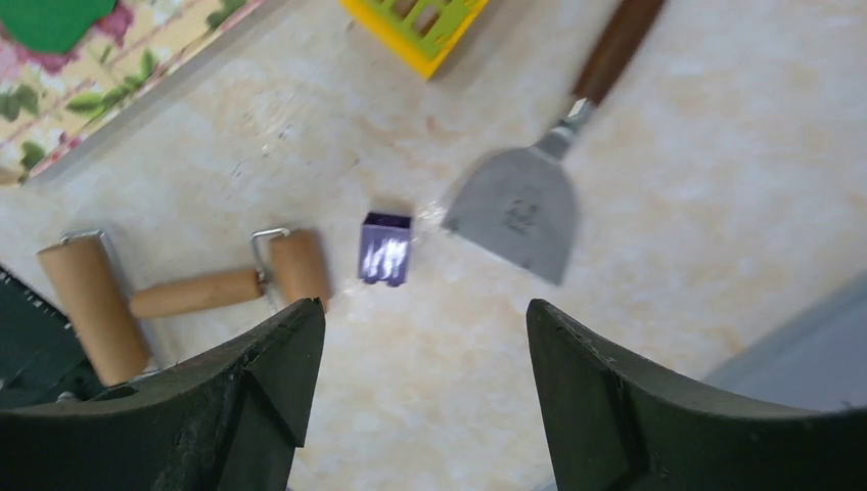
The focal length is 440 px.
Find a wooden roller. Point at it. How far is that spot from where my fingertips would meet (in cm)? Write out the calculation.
Where the fingertips would meet: pixel (421, 309), depth ~ 14.9 cm
Wooden roller: pixel (224, 288), depth ~ 30.4 cm
Ahead = object depth - fingertip depth = 30.4 - 14.9 = 15.5 cm
Right of the fingertips ~ -14.0 cm
Down from the fingertips ~ 0.7 cm
Straight-line distance = sqrt(ahead**2 + right**2 + down**2) = sqrt(15.5**2 + (-14.0)**2 + 0.7**2) = 20.9 cm
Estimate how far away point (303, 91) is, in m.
0.284
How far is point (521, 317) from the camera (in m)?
0.340
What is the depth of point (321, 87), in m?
0.283
